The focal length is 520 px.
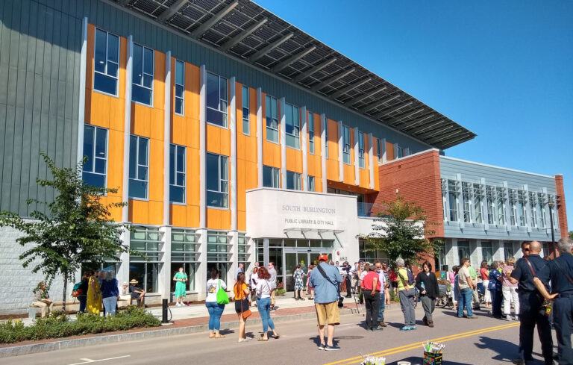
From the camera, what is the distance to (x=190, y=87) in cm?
2672

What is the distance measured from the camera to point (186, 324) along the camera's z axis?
51.1ft

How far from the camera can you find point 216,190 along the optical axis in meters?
27.3

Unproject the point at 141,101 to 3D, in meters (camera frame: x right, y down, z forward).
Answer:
(-6.87, -3.81, 24.53)

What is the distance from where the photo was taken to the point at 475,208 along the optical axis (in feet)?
131

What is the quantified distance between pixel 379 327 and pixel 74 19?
58.8 feet

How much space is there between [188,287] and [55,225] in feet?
31.0

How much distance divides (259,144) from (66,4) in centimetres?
1229

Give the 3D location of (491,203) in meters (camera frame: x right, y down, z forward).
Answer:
(16.38, 1.67, 41.44)

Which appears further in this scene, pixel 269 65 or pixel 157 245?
pixel 269 65

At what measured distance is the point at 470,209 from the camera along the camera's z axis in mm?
39375

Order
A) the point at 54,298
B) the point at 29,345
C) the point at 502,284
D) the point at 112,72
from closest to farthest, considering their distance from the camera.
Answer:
the point at 29,345
the point at 502,284
the point at 54,298
the point at 112,72

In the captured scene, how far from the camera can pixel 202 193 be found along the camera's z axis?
1030 inches

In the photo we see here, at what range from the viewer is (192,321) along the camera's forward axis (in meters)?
16.4

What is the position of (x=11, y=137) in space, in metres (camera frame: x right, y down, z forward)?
(-10.35, -1.69, 19.52)

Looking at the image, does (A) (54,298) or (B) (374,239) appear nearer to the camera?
(A) (54,298)

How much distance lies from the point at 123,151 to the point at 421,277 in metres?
14.5

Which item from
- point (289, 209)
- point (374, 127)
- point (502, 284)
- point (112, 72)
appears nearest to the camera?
point (502, 284)

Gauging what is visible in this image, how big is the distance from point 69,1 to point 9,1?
8.33ft

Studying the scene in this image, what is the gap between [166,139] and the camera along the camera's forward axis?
2486 cm

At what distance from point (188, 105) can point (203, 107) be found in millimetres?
782

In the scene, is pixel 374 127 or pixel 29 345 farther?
pixel 374 127

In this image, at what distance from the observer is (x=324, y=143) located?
114ft
